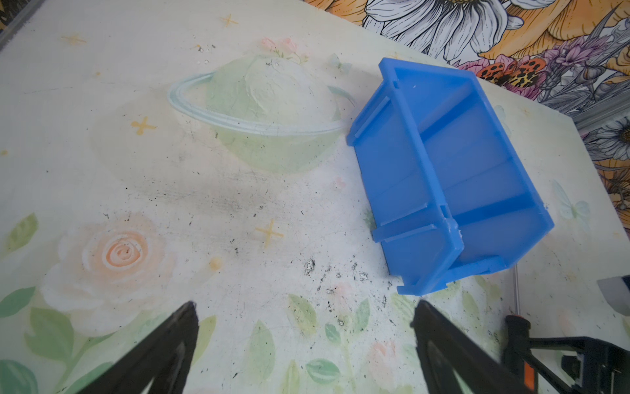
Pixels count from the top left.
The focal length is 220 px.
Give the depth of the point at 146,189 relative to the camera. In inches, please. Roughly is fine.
9 inches

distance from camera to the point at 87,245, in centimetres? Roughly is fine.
21 centimetres

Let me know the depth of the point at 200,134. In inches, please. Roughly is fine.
11 inches

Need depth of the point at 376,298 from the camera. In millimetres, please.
269 millimetres

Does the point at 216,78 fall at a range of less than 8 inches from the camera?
No

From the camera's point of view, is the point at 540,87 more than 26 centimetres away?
Yes

